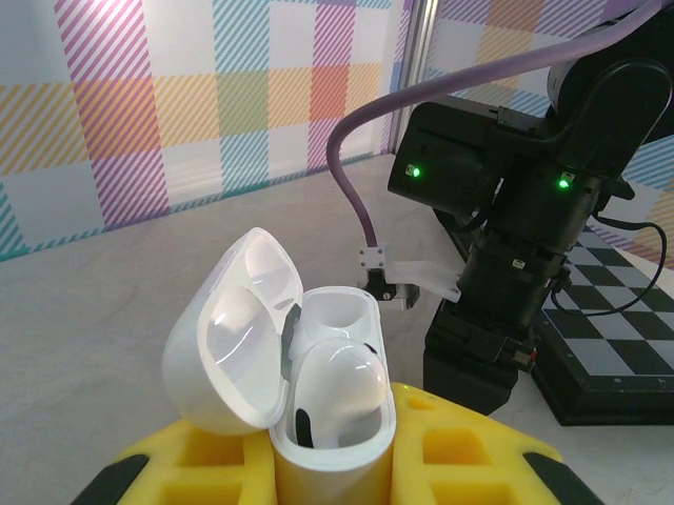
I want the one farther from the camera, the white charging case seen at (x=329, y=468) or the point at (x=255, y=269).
point at (x=255, y=269)
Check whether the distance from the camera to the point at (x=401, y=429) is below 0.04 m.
no
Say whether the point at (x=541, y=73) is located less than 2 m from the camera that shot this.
yes
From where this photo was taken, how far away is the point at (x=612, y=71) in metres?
0.191
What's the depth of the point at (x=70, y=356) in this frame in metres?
0.341
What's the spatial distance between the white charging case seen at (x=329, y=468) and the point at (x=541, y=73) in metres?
0.779
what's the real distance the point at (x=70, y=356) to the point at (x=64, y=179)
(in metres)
0.234
